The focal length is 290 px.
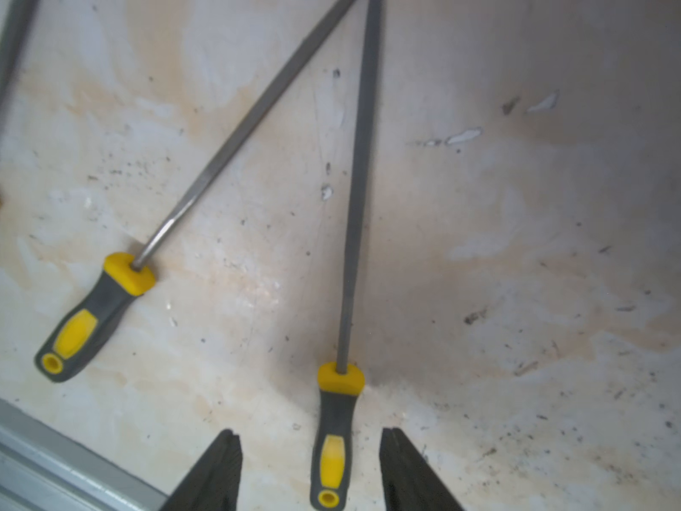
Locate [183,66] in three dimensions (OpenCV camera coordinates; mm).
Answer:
(-49, -55, 87)

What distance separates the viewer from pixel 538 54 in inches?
3.31

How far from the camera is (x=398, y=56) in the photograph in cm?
8.5

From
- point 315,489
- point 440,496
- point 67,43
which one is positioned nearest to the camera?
point 440,496

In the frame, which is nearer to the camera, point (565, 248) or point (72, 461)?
point (565, 248)

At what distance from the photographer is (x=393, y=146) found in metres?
0.09

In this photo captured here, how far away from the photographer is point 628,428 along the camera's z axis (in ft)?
0.36

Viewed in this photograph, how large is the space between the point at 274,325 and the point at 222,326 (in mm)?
21

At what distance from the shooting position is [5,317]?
0.11m

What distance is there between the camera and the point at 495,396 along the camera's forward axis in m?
0.11

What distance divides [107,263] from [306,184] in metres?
0.07

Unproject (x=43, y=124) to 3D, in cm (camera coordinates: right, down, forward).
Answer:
(-10.4, -4.3, 9.2)

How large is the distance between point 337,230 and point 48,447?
0.18 metres

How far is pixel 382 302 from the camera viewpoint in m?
0.10

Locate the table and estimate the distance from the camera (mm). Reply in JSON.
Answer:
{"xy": [529, 265], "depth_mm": 98}

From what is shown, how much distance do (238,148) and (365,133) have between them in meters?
0.04

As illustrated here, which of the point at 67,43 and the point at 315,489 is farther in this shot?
the point at 315,489

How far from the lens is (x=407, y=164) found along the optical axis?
0.301ft
